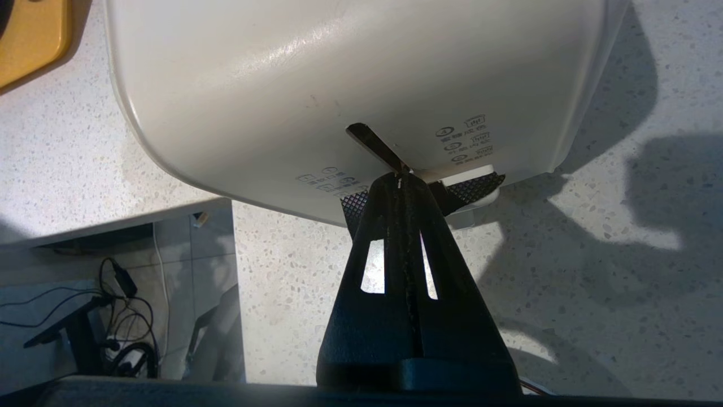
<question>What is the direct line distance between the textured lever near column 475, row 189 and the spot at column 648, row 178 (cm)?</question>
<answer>My estimate is 11.0 cm.</answer>
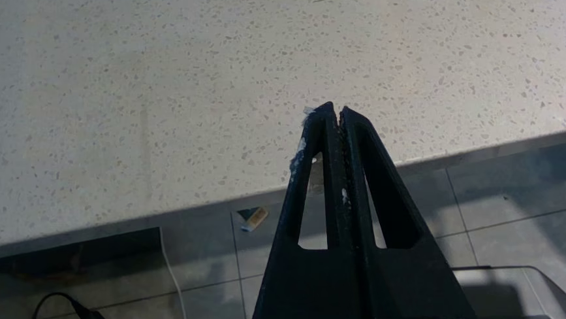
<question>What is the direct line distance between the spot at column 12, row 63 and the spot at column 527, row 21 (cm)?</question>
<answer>My estimate is 41.3 cm.</answer>
